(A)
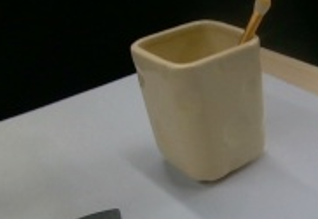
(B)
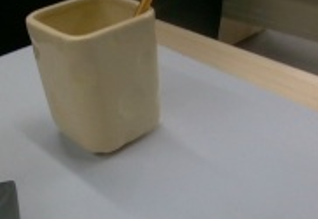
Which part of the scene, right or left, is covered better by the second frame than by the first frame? right
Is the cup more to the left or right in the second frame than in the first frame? left
